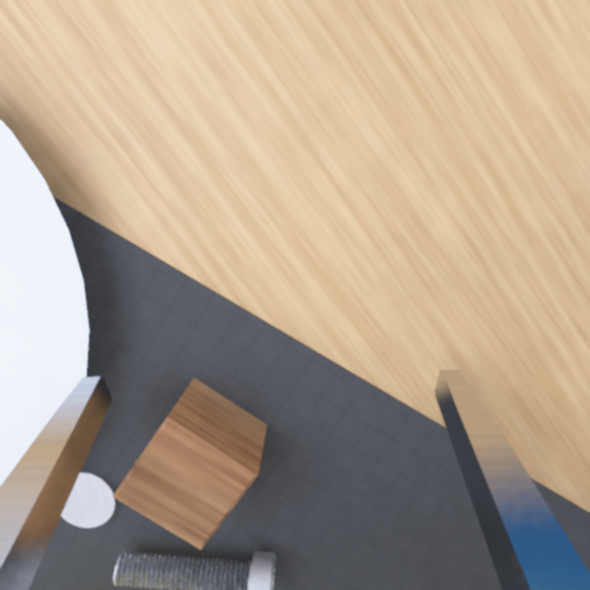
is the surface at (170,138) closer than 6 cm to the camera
No.
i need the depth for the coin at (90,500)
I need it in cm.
16.6 cm.
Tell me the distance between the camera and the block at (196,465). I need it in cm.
12.6 cm.
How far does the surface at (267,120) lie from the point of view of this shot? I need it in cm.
14.0 cm.
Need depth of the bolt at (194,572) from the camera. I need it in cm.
15.8 cm.
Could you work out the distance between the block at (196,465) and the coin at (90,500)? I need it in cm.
7.3 cm.
